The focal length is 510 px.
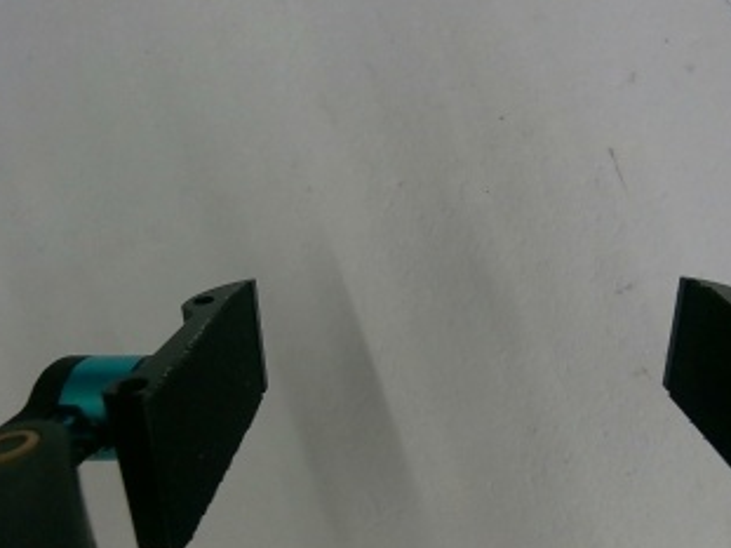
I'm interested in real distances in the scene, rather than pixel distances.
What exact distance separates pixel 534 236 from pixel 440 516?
9.2cm

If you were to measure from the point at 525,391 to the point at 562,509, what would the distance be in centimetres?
3.9

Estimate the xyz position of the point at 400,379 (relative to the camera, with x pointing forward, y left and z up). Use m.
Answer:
(0.155, -0.011, -0.032)

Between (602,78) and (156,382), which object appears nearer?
(156,382)

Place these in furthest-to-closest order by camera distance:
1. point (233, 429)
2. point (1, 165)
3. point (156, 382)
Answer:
point (1, 165), point (233, 429), point (156, 382)

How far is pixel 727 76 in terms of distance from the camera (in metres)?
0.166

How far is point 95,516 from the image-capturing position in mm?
149

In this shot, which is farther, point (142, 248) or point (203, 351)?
point (142, 248)

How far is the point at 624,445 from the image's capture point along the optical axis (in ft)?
0.519

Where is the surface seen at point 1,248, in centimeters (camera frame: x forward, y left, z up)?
(15.0, 10.0, 0.7)

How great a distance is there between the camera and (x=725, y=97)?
0.543 feet

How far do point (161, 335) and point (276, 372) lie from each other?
3.4cm

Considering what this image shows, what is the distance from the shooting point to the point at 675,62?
0.165 m

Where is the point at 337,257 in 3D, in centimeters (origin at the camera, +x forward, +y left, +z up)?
(15.6, 0.8, 0.5)

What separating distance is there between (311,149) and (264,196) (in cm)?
2.0

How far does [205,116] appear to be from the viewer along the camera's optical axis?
0.155 meters

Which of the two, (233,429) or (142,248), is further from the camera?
(142,248)

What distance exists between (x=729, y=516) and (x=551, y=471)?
0.214 feet

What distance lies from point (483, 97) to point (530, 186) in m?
0.032

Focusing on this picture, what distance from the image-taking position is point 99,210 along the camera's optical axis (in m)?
0.152

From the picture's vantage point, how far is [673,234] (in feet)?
0.533

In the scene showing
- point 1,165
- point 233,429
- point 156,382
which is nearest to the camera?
point 156,382

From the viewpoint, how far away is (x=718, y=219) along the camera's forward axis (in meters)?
0.164
